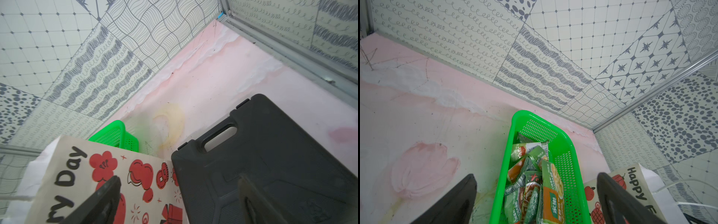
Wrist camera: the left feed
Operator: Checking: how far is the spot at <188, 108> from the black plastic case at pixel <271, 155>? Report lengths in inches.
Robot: 9.6 in
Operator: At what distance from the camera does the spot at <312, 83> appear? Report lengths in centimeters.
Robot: 24.7 cm
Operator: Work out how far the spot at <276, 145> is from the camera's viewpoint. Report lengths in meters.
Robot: 0.190 m
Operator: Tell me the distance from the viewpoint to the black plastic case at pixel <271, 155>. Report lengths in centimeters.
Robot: 18.9 cm
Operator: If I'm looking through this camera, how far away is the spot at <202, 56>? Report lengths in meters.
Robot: 0.453 m
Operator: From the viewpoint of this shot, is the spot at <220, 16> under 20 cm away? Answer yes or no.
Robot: No
